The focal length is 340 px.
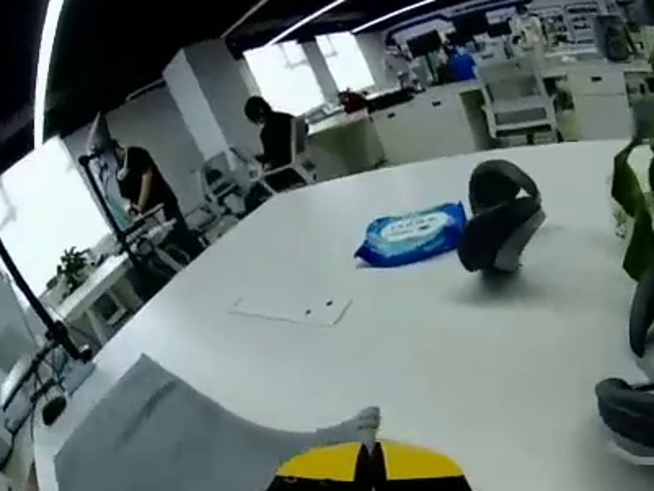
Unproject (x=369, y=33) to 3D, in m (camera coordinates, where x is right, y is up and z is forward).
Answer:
(0.804, 4.758, 6.586)

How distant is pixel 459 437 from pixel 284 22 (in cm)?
631.5

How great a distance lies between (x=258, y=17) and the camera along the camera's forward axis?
14.531ft

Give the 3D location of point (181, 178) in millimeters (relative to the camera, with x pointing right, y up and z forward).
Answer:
(-2151, 1027, 4735)

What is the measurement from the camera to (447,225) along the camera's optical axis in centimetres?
48.4

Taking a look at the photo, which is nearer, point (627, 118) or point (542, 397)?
point (542, 397)

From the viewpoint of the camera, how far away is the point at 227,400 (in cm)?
40.2

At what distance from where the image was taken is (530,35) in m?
4.019

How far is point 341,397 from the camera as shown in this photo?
33.0 centimetres

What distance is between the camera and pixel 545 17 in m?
3.921

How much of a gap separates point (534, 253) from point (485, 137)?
2474 millimetres

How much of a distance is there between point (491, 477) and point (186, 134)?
5.492 m

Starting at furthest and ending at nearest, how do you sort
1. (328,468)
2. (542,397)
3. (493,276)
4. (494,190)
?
(494,190)
(493,276)
(542,397)
(328,468)

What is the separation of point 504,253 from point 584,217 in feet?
0.658

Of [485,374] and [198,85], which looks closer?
[485,374]

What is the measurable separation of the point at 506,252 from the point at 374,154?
4.135 meters

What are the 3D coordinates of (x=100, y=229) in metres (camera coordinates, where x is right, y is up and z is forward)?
(-3.158, 0.321, 4.043)

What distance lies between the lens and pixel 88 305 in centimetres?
191.4

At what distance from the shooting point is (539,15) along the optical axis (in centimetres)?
395.5

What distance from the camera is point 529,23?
3.935 metres

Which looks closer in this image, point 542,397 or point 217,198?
point 542,397

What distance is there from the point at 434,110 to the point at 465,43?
3.570 meters

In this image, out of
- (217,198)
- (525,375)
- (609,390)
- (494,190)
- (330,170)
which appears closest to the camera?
(609,390)
